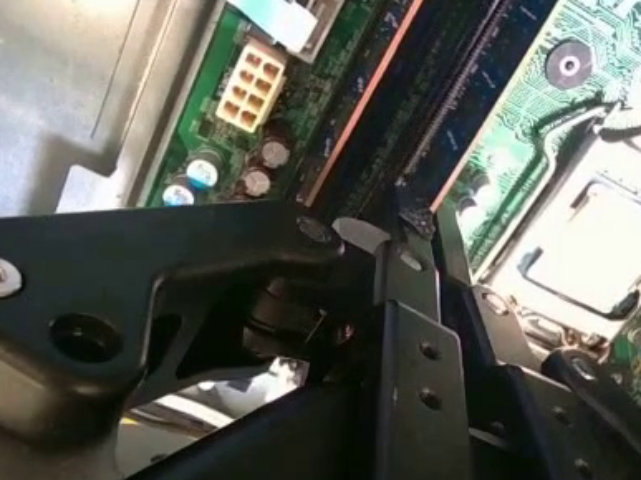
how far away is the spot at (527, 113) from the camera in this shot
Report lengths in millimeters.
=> 166 millimeters
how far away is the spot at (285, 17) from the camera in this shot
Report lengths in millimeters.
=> 138 millimeters
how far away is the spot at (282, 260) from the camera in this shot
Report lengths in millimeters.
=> 103 millimeters
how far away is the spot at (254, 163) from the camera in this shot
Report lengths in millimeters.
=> 165 millimeters
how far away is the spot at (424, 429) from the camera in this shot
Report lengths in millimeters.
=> 76 millimeters
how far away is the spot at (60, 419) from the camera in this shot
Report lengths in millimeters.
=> 67 millimeters
